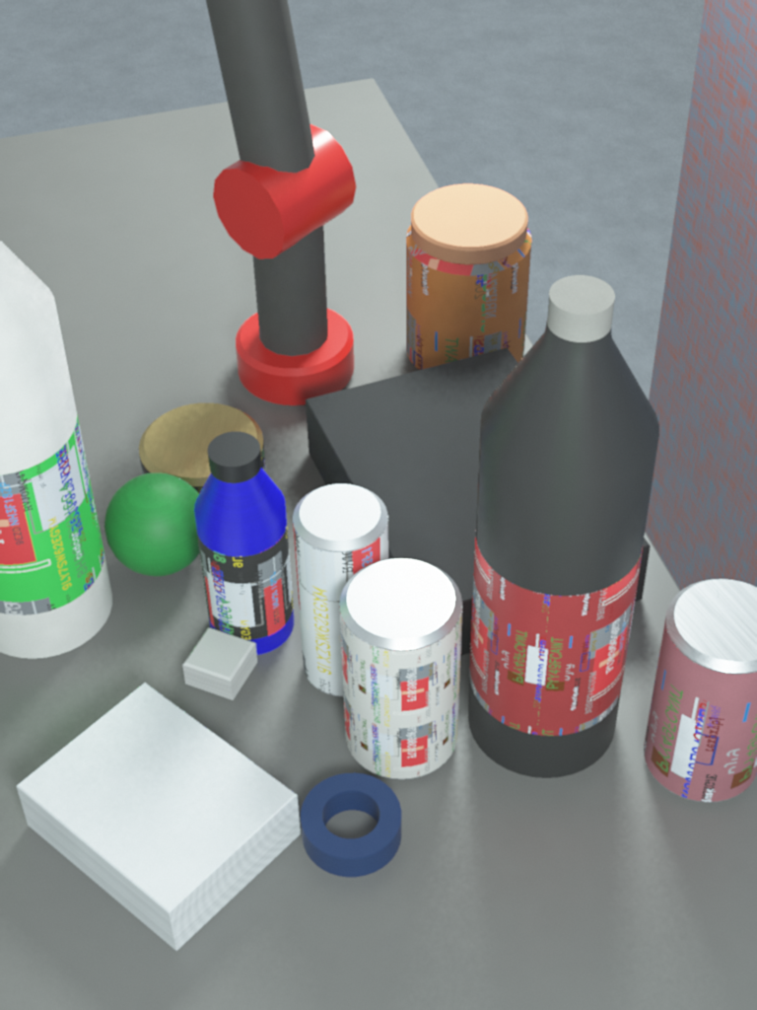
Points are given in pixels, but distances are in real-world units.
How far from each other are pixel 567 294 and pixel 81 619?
1.327 ft

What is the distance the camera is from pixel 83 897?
0.84m

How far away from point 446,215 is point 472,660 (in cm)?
36.1

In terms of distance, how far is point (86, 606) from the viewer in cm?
96.0

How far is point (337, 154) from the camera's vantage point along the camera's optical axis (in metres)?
1.04

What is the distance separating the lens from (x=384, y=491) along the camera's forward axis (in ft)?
3.27

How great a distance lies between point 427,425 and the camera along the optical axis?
104.4cm

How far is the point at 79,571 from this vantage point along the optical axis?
0.94m

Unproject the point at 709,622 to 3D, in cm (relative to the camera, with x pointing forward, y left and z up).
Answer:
(81.9, -17.4, -6.2)

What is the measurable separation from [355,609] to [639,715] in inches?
8.17

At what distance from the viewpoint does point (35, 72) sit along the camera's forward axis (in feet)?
10.73

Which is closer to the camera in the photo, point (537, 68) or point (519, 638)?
point (519, 638)

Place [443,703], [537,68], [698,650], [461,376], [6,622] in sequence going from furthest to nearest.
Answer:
[537,68], [461,376], [6,622], [443,703], [698,650]

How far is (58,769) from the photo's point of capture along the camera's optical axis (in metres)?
0.86

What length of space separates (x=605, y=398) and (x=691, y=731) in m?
0.22

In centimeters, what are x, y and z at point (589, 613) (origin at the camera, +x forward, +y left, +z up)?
(80.2, -10.9, -5.6)

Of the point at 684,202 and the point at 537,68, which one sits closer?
the point at 684,202
